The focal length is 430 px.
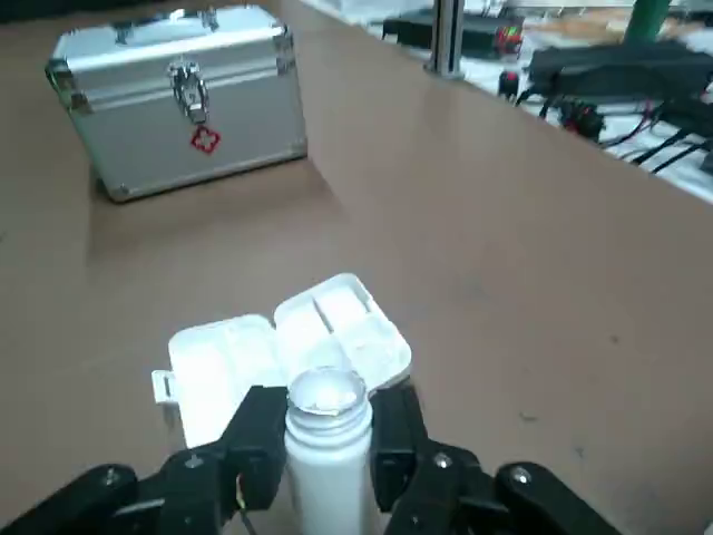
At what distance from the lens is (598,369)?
307mm

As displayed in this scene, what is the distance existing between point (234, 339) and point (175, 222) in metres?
0.22

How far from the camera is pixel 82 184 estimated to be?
556mm

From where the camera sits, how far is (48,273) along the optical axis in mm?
422

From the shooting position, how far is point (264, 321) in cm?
33.7

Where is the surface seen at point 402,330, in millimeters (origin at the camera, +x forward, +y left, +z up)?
(344, -34, -46)

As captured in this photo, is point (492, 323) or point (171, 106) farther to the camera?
point (171, 106)

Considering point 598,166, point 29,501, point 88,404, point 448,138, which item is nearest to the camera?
point 29,501

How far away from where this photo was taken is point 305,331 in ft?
1.08

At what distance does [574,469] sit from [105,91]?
0.52 m

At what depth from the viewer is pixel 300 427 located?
0.400ft

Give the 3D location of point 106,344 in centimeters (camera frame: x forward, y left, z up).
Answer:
(34.9, 20.7, -6.0)

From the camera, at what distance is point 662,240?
0.41 meters

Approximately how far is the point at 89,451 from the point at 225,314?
0.14 m

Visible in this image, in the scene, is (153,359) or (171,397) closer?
(171,397)

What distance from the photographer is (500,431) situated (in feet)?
0.91

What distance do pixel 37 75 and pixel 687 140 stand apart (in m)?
1.23

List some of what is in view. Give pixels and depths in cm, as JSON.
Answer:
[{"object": "medicine bottle", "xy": [325, 400], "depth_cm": 12.3}, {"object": "table", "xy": [525, 279], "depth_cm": 38.0}, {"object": "open medicine box", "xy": [340, 328], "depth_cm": 32.4}]
